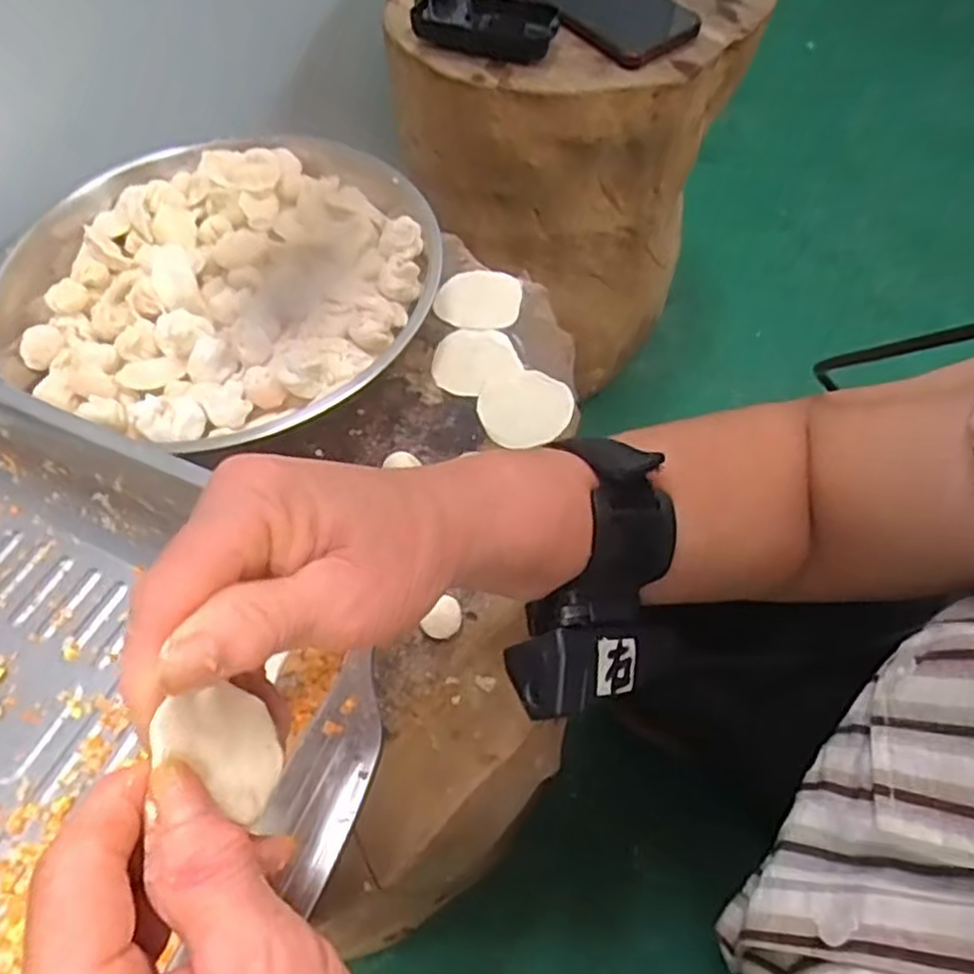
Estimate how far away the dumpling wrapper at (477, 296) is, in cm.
48.0
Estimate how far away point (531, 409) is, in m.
0.430
